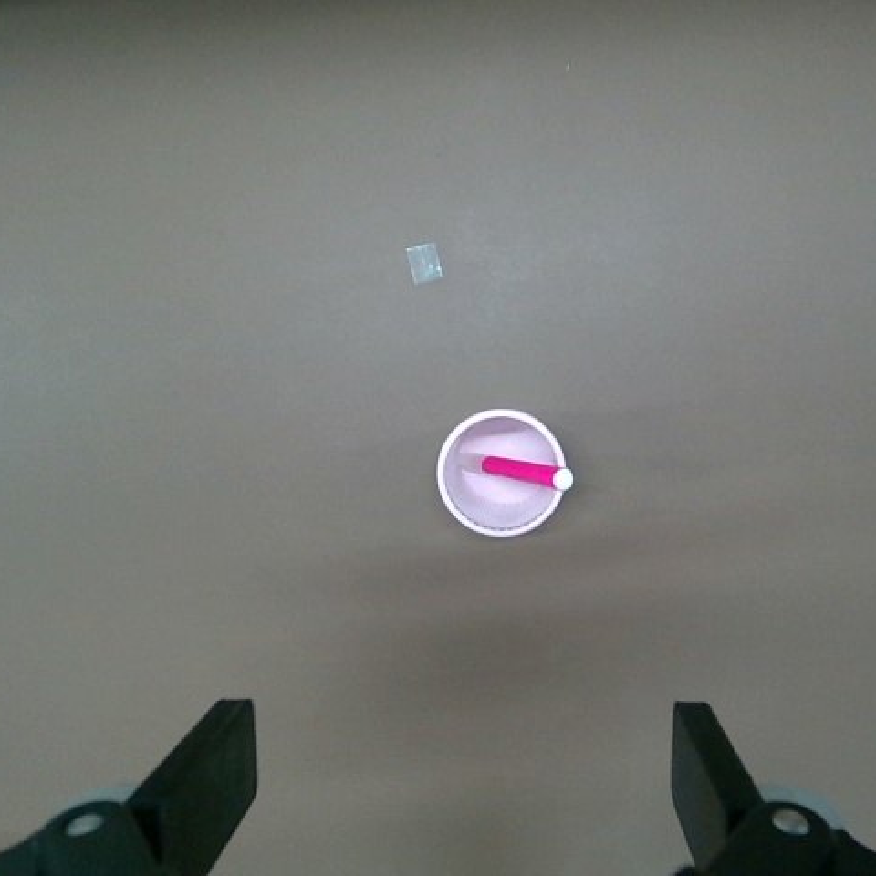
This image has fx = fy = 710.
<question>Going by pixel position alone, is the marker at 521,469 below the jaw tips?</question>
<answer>no</answer>
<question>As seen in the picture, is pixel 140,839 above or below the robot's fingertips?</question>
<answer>below</answer>
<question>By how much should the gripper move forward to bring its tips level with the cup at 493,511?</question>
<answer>0.391 meters</answer>
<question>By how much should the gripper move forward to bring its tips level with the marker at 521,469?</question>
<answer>0.365 meters</answer>
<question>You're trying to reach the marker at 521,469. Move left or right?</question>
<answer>right</answer>
